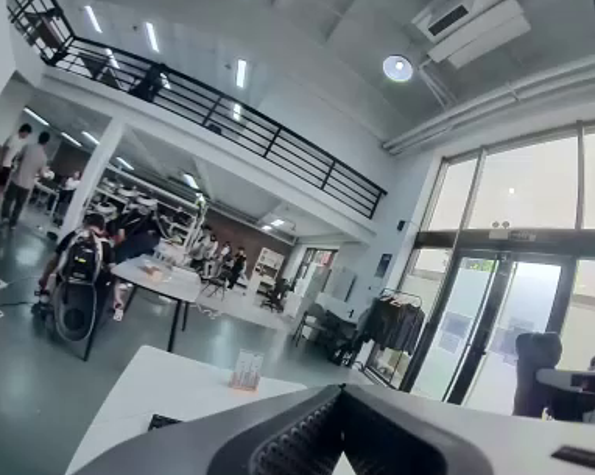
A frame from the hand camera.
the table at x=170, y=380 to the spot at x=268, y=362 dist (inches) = 94.9
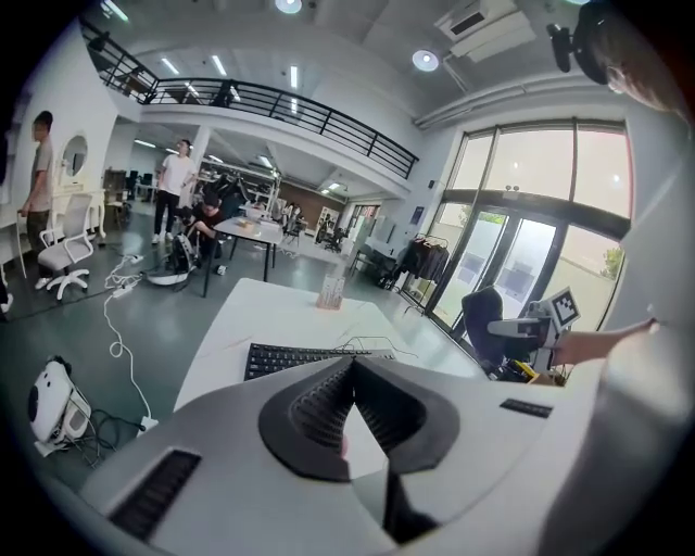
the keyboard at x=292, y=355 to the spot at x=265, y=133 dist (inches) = 168.7
